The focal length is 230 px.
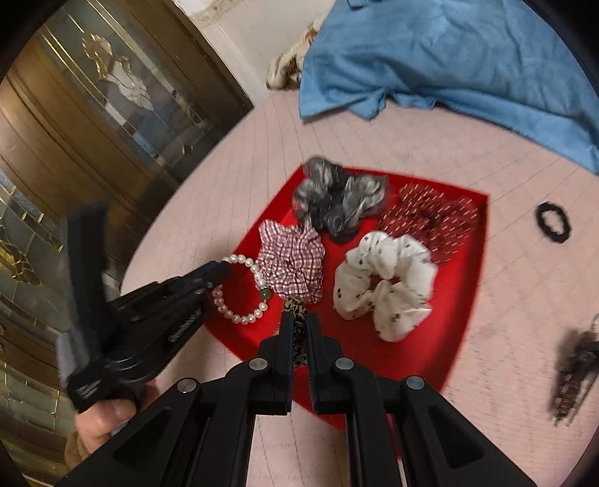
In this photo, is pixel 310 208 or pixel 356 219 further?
pixel 310 208

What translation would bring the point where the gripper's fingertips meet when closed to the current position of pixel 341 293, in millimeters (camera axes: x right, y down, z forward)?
(36, -8, 53)

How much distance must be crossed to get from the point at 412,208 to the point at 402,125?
0.222 metres

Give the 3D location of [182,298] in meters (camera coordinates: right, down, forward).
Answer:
(-0.078, 0.027, 0.144)

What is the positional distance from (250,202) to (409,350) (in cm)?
30.6

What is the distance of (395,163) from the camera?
0.271 metres

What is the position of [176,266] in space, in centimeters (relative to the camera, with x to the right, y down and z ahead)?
(-20.6, 1.2, 36.0)

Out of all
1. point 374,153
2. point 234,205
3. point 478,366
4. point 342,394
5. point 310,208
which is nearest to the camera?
point 342,394

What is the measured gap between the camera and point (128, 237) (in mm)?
756

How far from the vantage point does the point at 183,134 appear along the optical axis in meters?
0.798

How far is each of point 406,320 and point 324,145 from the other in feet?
1.052

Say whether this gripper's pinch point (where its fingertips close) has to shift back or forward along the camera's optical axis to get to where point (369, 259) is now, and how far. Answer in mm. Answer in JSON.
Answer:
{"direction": "forward", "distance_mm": 50}

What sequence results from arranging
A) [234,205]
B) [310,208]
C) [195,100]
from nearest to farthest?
[310,208]
[234,205]
[195,100]

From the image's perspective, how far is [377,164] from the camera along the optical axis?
0.284 metres

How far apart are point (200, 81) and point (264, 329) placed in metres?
1.081

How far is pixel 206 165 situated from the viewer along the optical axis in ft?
1.868

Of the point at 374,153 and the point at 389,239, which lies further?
the point at 374,153

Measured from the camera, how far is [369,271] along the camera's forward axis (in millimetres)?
183

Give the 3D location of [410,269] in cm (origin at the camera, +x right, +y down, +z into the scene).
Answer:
(7.8, 0.7, 14.2)

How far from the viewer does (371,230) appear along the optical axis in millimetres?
226

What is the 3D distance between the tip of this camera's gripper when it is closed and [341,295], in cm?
6.5

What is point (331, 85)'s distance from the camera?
401mm

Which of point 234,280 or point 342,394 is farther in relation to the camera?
point 234,280

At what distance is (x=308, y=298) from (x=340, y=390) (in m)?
0.131

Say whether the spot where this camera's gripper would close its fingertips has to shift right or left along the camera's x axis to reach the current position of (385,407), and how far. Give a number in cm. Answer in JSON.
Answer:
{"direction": "right", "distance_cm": 3.0}

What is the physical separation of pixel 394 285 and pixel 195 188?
51.0 centimetres

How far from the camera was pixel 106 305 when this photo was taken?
0.091 metres
